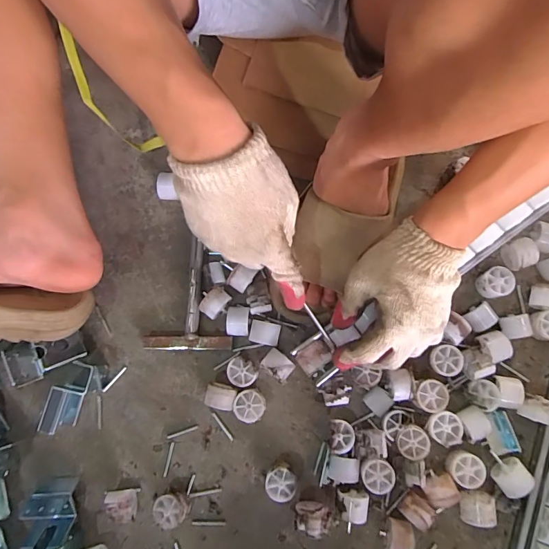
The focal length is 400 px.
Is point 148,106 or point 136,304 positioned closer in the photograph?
point 148,106

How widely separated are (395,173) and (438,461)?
1.103 feet

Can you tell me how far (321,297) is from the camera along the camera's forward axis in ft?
1.495

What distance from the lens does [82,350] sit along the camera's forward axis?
0.481 metres

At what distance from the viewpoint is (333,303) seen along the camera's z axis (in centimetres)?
45.7

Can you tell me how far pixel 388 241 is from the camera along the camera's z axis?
1.202ft

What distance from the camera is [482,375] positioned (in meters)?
0.444

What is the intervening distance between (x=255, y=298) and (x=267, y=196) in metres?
0.187

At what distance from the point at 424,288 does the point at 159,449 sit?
1.137ft

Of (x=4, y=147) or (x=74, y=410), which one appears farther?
(x=74, y=410)

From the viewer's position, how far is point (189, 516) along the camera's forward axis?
45.2 centimetres

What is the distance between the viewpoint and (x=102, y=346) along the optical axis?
0.488 meters

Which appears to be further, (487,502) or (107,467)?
(107,467)

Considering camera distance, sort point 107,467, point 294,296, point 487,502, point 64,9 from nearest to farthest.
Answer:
point 64,9 → point 294,296 → point 487,502 → point 107,467

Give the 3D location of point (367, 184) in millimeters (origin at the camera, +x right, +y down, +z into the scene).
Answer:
(99, -96, 426)

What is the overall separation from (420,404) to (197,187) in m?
0.337

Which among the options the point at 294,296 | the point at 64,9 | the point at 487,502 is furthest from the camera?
the point at 487,502

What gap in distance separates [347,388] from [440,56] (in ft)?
1.123

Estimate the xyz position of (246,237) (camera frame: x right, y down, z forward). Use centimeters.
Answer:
(-2.2, -2.9, 31.1)

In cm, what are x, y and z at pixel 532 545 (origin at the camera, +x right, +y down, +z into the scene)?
(26.2, 27.6, 40.7)

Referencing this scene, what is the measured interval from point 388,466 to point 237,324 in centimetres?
22.7

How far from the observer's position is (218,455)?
1.521 ft

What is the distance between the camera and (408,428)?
1.434ft
